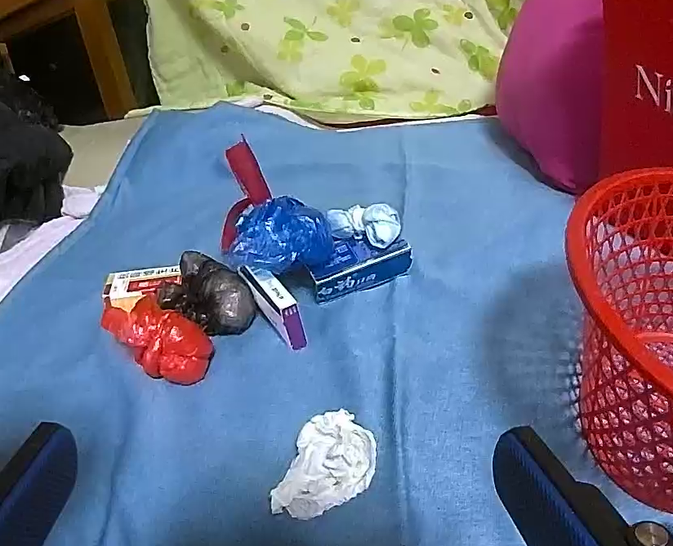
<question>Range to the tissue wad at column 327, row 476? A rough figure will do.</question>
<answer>about 287 millimeters</answer>
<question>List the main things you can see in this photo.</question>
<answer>There are crumpled plastic bags, small boxes, a white crumpled tissue, a red strip, a red basket, a blue cloth and two gripper jaws.</answer>
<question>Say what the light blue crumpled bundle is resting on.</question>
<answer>A dark blue box</answer>
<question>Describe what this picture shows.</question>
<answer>Crumpled bags, small boxes and a wad of white tissue lie on a blue cloth in front of a gripper, with a red mesh basket at the right.</answer>
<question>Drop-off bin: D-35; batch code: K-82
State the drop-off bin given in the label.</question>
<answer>The drop-off bin is D-35.</answer>
